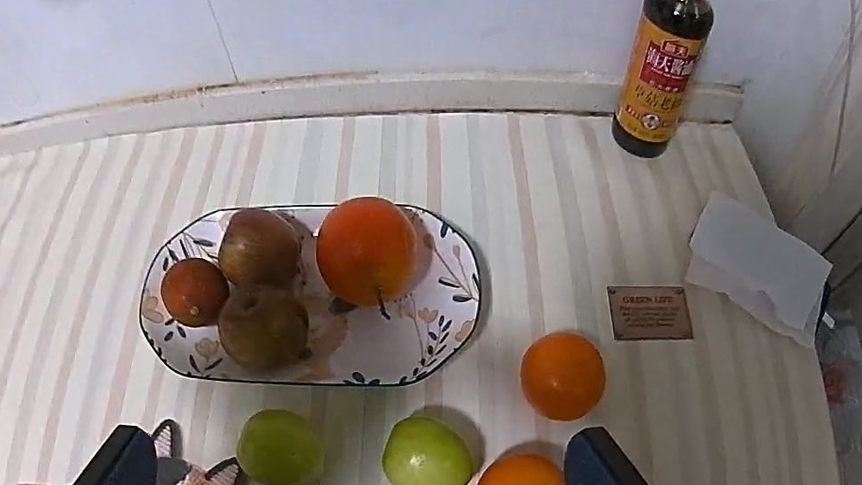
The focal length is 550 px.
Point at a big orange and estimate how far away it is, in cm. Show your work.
Pixel: (366, 249)
Opposite edges: (325, 217), (414, 285)
Span in the image = √((414 - 325)² + (285 - 217)²) = 112 px
True span ≈ 8.0 cm
Distance = focal length · true span / span in the image = 550 · 8.0 / 112 = 39.3 cm
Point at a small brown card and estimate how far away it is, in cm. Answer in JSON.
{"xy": [648, 314], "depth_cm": 40.2}
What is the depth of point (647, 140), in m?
0.457
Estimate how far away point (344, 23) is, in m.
0.460
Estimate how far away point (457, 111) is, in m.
0.533
